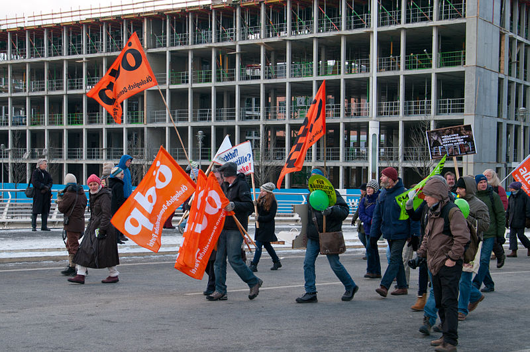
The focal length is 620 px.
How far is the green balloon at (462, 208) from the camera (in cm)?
696.9
